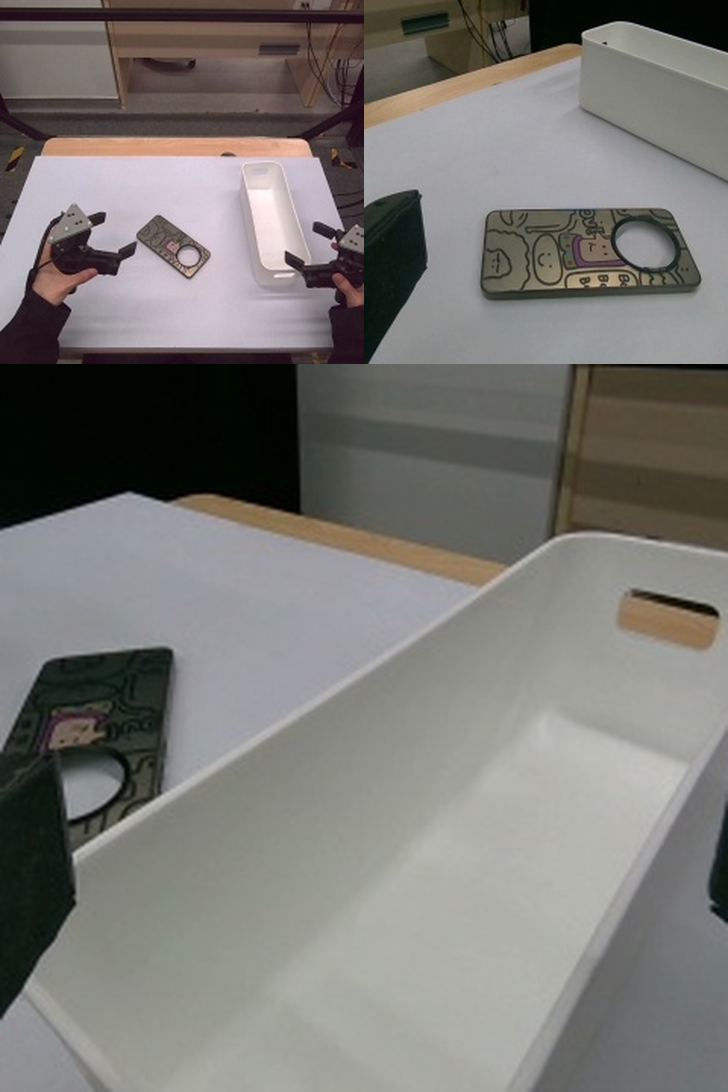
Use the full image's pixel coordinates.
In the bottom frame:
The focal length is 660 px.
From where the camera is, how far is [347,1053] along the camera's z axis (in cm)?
19.4

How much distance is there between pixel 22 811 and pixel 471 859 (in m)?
0.204

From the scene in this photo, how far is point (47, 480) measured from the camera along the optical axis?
120.4 cm

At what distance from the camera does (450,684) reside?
0.810ft

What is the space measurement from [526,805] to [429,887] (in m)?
0.065

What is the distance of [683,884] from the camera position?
24.7 centimetres

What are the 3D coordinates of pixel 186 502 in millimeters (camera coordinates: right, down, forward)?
(-205, -261, 749)

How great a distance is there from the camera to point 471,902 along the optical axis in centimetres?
24.1

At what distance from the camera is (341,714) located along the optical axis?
196 millimetres

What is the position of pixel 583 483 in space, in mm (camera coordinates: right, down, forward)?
(478, -534, 1461)

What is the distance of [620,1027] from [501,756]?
129mm

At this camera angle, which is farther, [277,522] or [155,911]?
[277,522]

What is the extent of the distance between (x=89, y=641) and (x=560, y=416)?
1274 millimetres

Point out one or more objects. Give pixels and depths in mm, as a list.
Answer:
- bin (477, 820): 276 mm

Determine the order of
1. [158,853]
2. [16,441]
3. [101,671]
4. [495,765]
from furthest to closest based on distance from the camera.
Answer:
[16,441], [101,671], [495,765], [158,853]

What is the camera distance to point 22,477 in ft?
3.823

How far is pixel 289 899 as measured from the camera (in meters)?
0.205

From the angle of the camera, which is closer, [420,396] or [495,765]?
[495,765]
